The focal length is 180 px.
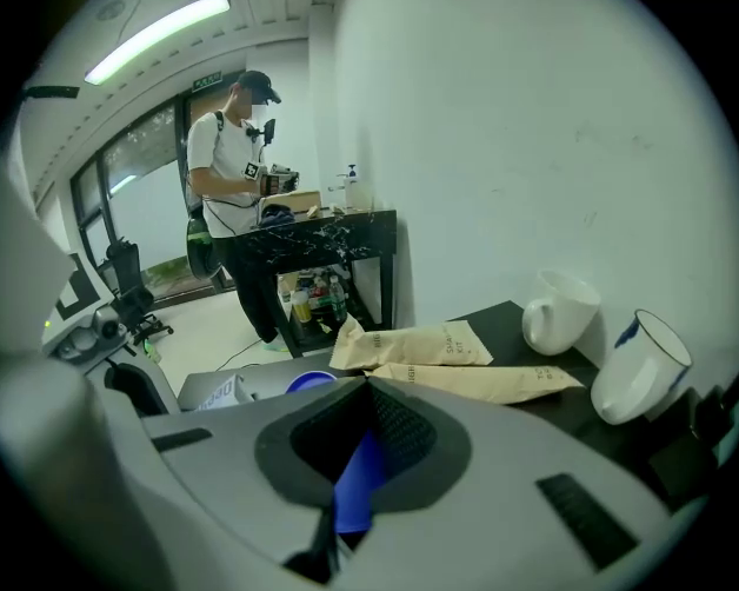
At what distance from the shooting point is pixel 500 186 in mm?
207

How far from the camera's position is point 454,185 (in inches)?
11.54

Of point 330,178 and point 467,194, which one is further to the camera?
point 330,178

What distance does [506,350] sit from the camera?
0.171 meters

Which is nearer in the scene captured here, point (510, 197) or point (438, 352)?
point (438, 352)

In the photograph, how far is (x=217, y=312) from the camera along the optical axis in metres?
1.384

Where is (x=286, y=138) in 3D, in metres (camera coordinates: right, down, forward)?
(-0.707, -1.341, 1.131)

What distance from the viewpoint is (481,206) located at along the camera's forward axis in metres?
0.253

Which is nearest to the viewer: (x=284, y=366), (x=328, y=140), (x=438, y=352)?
(x=438, y=352)

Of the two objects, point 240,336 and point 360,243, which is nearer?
point 360,243

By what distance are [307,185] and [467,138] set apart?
1.553 m

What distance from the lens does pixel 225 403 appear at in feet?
0.334

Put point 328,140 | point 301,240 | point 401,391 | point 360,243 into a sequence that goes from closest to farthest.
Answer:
point 401,391
point 301,240
point 360,243
point 328,140

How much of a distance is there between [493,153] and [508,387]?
1.027ft

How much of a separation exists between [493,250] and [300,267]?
502 mm

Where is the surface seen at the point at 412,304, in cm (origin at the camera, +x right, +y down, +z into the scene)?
(14.8, 3.1, 60.3)

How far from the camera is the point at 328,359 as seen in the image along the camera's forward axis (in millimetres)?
179

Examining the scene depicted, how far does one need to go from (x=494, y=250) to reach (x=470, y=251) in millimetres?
57

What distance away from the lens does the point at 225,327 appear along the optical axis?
1.206m

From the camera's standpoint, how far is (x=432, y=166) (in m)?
0.331

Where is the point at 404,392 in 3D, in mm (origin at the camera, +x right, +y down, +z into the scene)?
(18, 51, 86)

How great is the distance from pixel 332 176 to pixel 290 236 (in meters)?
1.074

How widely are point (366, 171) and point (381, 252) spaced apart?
1.453 feet
